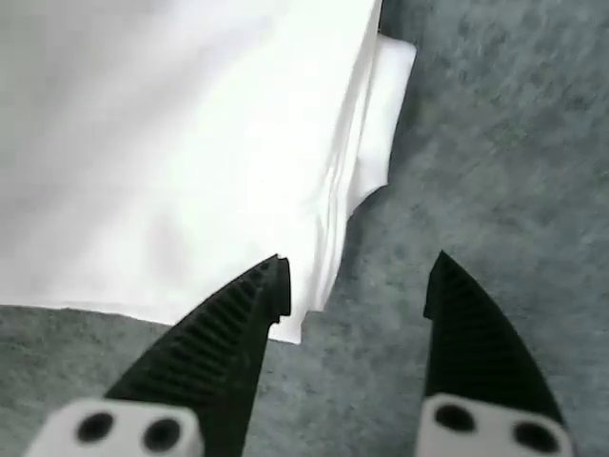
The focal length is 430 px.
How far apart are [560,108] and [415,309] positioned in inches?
4.01

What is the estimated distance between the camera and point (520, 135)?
166 mm

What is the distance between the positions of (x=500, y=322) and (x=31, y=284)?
8.09 inches

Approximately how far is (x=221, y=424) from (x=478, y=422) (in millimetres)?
47

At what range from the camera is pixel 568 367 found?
210mm

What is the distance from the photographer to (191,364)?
0.09m

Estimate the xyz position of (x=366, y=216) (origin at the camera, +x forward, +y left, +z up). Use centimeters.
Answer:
(18.3, -2.9, 0.3)

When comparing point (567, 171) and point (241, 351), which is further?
point (567, 171)

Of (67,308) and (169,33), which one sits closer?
(169,33)

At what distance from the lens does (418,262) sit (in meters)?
0.19

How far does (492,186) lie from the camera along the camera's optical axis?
0.573 feet

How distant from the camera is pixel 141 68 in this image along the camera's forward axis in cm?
16.4

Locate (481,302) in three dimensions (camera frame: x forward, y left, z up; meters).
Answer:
(0.106, -0.044, -0.019)

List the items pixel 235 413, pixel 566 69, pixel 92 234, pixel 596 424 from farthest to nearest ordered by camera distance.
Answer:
pixel 596 424 → pixel 92 234 → pixel 566 69 → pixel 235 413

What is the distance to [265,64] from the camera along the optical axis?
0.528 ft

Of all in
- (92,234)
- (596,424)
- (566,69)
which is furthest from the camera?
(596,424)

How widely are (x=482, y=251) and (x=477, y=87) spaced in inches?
2.73

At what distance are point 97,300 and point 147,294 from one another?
0.085 ft

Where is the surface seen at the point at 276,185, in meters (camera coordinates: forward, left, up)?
(0.178, 0.009, 0.016)

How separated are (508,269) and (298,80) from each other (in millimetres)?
121

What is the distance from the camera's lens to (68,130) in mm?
175

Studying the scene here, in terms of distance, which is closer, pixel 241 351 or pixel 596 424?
pixel 241 351

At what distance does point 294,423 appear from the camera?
237 millimetres
